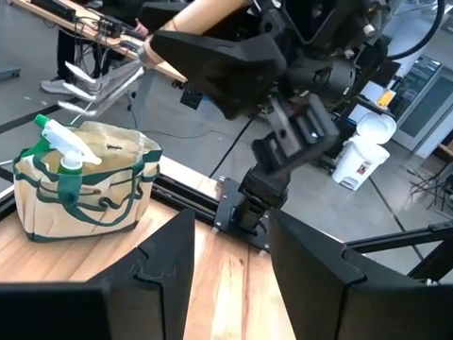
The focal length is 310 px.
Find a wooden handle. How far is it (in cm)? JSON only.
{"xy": [180, 24], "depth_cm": 18.3}
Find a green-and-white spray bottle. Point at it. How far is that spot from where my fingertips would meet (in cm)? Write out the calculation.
Where the fingertips would meet: at (233, 226), depth: about 11.0 cm
Green-and-white spray bottle: at (63, 140), depth: about 38.7 cm
Ahead = object depth - fingertip depth = 38.7 - 11.0 = 27.7 cm
Right of the fingertips: about -19.0 cm
Down from the fingertips: about -6.1 cm
Distance = sqrt(ahead^2 + right^2 + down^2) = sqrt(27.7^2 + (-19.0)^2 + (-6.1)^2) = 34.1 cm
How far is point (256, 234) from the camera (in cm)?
63.5
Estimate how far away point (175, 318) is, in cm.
7.4
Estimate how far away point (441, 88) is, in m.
5.029
